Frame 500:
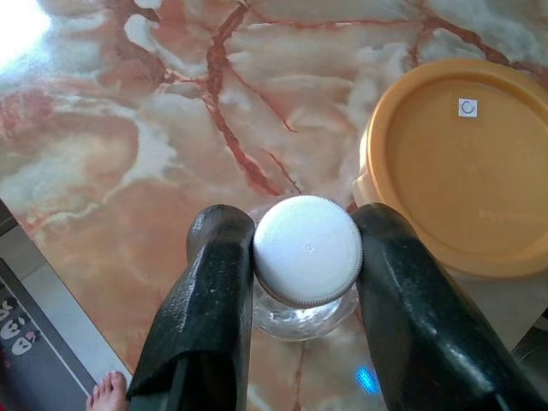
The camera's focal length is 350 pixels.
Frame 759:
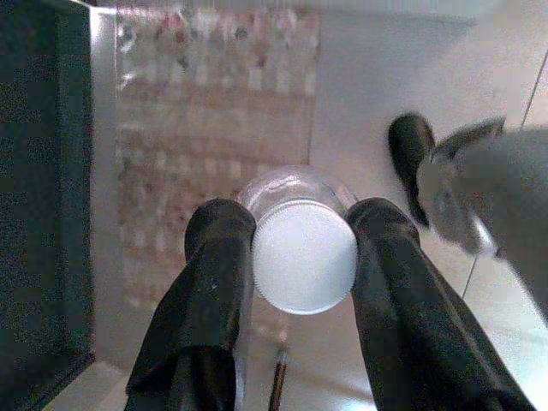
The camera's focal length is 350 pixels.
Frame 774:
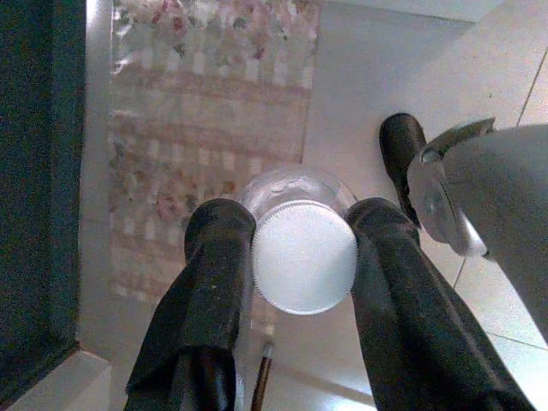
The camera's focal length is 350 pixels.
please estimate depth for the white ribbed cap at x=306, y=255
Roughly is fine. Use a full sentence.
From the viewpoint of this photo, the white ribbed cap at x=306, y=255 is 4 inches away.

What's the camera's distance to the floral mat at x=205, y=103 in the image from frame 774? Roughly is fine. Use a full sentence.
Measured from the camera, the floral mat at x=205, y=103 in the image from frame 774 is 25 inches away.

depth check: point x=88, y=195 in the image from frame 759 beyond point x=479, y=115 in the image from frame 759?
yes

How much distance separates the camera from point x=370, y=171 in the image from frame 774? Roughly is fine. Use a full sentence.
Looking through the camera, point x=370, y=171 in the image from frame 774 is about 24 inches away.

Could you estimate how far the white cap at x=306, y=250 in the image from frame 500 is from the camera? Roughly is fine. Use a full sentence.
The distance between the lens and the white cap at x=306, y=250 in the image from frame 500 is 3 inches.

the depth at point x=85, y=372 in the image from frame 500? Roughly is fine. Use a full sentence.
The camera sees point x=85, y=372 in the image from frame 500 at a depth of 34 inches.

